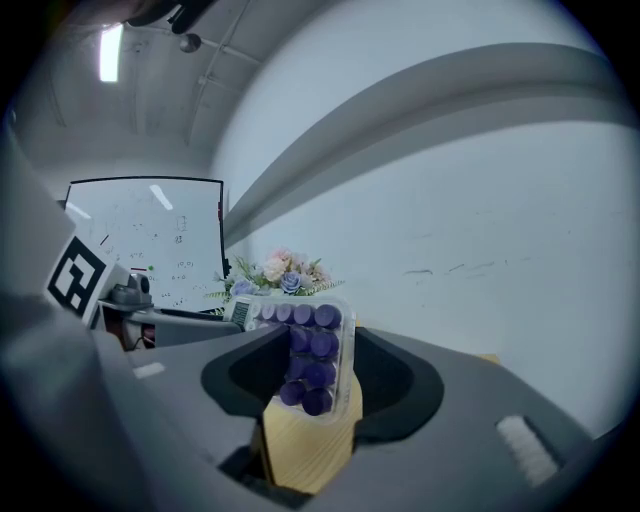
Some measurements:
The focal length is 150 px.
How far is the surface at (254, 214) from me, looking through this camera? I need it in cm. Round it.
100 cm
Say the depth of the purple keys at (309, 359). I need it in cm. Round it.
9 cm
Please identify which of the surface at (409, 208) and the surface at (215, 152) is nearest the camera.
the surface at (409, 208)
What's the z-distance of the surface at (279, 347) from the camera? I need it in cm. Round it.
8 cm
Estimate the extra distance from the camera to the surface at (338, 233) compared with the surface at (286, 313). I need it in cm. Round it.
43 cm
